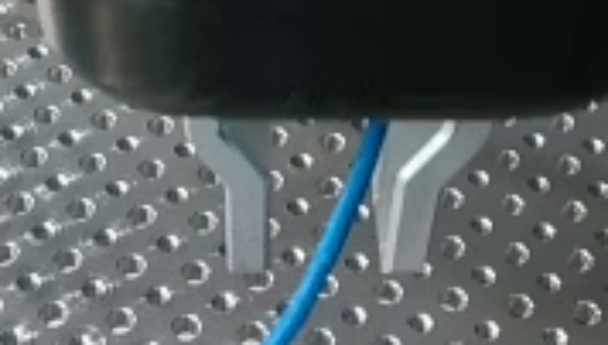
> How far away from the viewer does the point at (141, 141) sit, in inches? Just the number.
14
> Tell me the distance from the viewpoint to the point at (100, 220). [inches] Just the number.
13
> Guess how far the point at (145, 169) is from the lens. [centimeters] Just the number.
35
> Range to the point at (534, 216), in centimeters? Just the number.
35
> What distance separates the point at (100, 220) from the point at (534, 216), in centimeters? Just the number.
14
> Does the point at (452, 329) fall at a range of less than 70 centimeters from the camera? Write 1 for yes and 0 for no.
1
